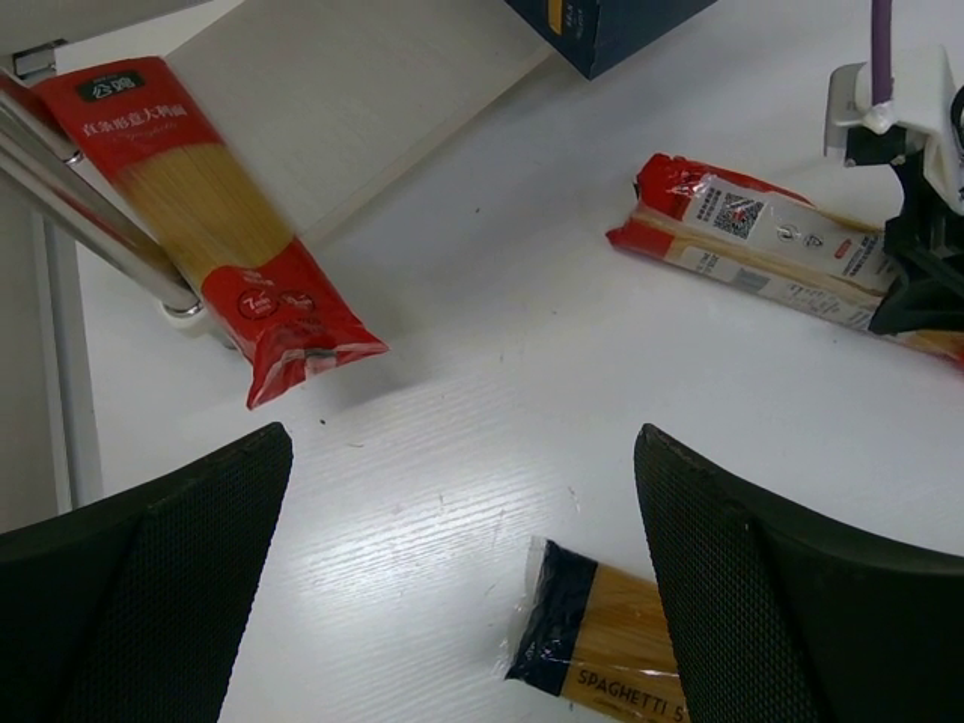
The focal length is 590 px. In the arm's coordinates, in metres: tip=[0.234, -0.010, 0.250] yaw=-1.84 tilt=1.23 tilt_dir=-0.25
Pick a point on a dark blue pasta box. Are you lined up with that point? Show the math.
Dark blue pasta box: at (597, 33)
Spot straight below the gripper: (499, 524)
Error right in the picture: about 0.066 m
Error up in the picture: about 0.282 m
Picture right, in the arm's axes = (cos(yaw), sin(yaw)) = (cos(-1.84), sin(-1.84)) = (-0.266, -0.964)
Picture up, in the arm's axes = (-sin(yaw), cos(yaw)) = (0.964, -0.266)
Move = error right * picture right + error up * picture up = 0.066 * (-0.266, -0.964) + 0.282 * (0.964, -0.266) = (0.254, -0.139) m
Goal = tip + move = (0.234, -0.010) + (0.254, -0.139) = (0.488, -0.149) m
Length of the move = sqrt(0.254^2 + (-0.139)^2) = 0.290 m
Lined up (within 0.02 m)? 0.290 >= 0.02, so no
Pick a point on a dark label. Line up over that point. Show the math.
Dark label: at (115, 83)
Spot straight below the gripper: (499, 524)
Error right in the picture: about -0.240 m
Error up in the picture: about 0.262 m
Picture right, in the arm's axes = (cos(yaw), sin(yaw)) = (cos(-1.84), sin(-1.84)) = (-0.266, -0.964)
Picture up, in the arm's axes = (-sin(yaw), cos(yaw)) = (0.964, -0.266)
Move = error right * picture right + error up * picture up = -0.240 * (-0.266, -0.964) + 0.262 * (0.964, -0.266) = (0.316, 0.162) m
Goal = tip + move = (0.234, -0.010) + (0.316, 0.162) = (0.550, 0.152) m
Length of the move = sqrt(0.316^2 + 0.162^2) = 0.355 m
Lined up already (within 0.02 m)? 0.355 >= 0.02, so no
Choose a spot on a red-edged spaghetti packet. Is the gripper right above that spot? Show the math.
Red-edged spaghetti packet: at (128, 113)
Spot straight below the gripper: (499, 524)
Error right in the picture: about -0.225 m
Error up in the picture: about 0.236 m
Picture right, in the arm's axes = (cos(yaw), sin(yaw)) = (cos(-1.84), sin(-1.84)) = (-0.266, -0.964)
Picture up, in the arm's axes = (-sin(yaw), cos(yaw)) = (0.964, -0.266)
Move = error right * picture right + error up * picture up = -0.225 * (-0.266, -0.964) + 0.236 * (0.964, -0.266) = (0.287, 0.154) m
Goal = tip + move = (0.234, -0.010) + (0.287, 0.154) = (0.521, 0.144) m
Length of the move = sqrt(0.287^2 + 0.154^2) = 0.326 m
Lined up (within 0.02 m)? 0.326 >= 0.02, so no
